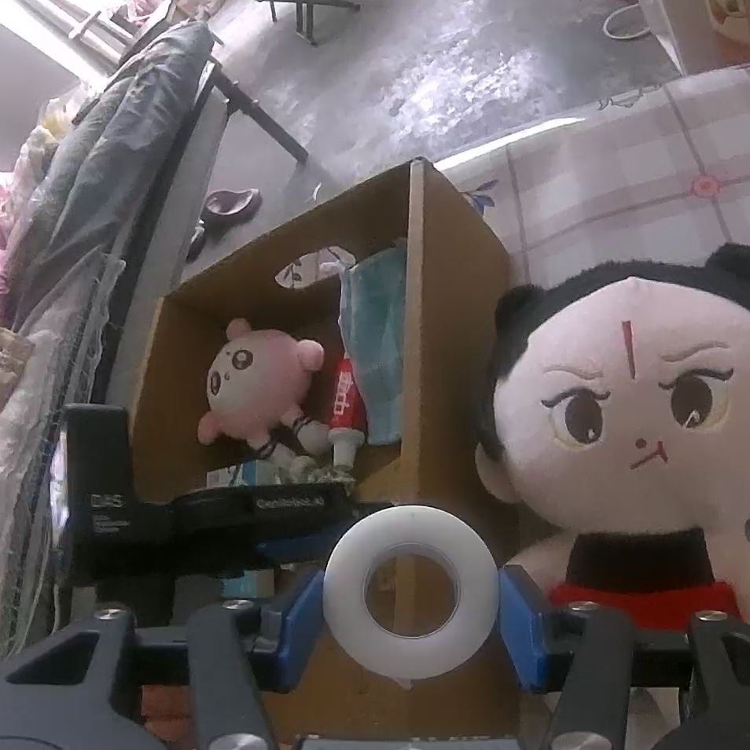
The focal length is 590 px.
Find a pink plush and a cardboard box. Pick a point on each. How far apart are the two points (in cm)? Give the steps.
Pink plush: pixel (259, 376), depth ≈ 43.6 cm
Cardboard box: pixel (456, 262), depth ≈ 32.9 cm
Offset across the image ≈ 15.1 cm
Depth offset = 43.6 - 32.9 = 10.7 cm
Total distance = sqrt(offset across the image^2 + depth offset^2) = sqrt(15.1^2 + 10.7^2) = 18.5 cm
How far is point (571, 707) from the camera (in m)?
0.07
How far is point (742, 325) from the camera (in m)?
0.21
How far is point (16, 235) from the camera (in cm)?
79.7
